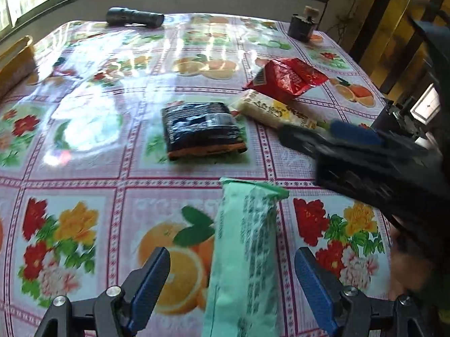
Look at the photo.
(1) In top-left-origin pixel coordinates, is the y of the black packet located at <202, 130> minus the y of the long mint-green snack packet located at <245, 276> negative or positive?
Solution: negative
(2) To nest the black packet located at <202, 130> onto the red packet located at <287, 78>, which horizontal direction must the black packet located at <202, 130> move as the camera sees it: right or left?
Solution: right
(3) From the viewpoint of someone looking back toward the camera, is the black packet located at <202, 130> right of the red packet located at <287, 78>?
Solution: yes
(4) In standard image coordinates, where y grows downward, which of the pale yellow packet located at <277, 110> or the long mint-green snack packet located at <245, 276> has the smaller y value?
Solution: the pale yellow packet
